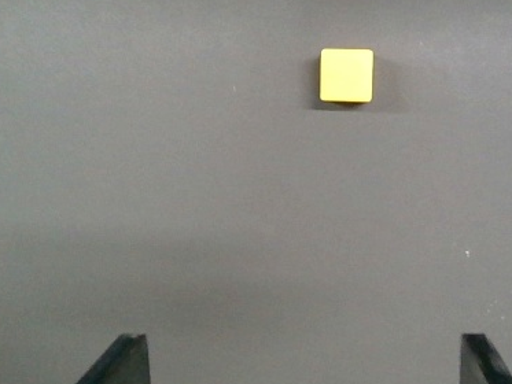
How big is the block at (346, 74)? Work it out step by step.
Actual span: about 5.0 cm
Edge pixels: (346, 50), (346, 102)
Span in the image = 102 - 50 = 52 px
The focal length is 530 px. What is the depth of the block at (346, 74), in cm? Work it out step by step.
Depth = focal length * actual span / span in the image = 530 * 5.0 / 52 = 51.0 cm
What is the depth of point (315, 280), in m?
0.595
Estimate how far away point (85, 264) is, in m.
0.599
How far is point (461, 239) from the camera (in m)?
0.585
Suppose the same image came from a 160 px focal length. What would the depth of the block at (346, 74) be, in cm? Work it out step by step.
Depth = focal length * actual span / span in the image = 160 * 5.0 / 52 = 15.4 cm
